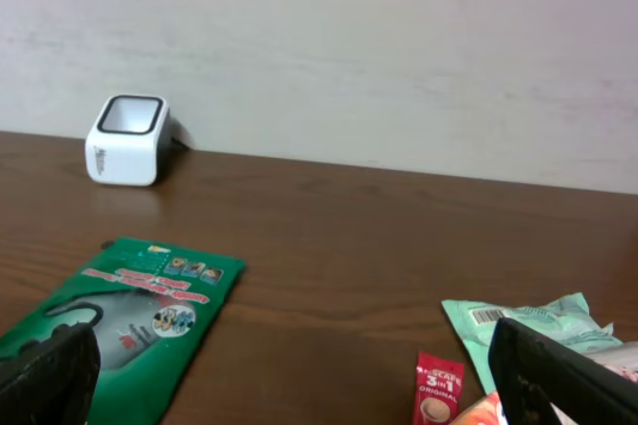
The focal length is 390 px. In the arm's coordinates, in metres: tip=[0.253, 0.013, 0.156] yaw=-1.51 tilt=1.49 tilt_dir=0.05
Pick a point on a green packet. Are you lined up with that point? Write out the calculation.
Green packet: at (560, 319)
Going straight down, the gripper lands: below the image
Offset right in the image ≈ 0.225 m
Offset up in the image ≈ 0.163 m
Image right, in the arm's axes = (cos(yaw), sin(yaw)) = (cos(-1.51), sin(-1.51)) = (0.061, -0.998)
Image up, in the arm's axes = (-sin(yaw), cos(yaw)) = (0.998, 0.061)
Move = offset right · image right + offset up · image up = 0.225 · (0.061, -0.998) + 0.163 · (0.998, 0.061) = (0.176, -0.215) m
New position = tip + move = (0.253, 0.013) + (0.176, -0.215) = (0.429, -0.202) m
Distance to move = √(0.176² + (-0.215)²) = 0.278 m
Lined up (within 0.02 m)? 0.278 ≥ 0.02, so no
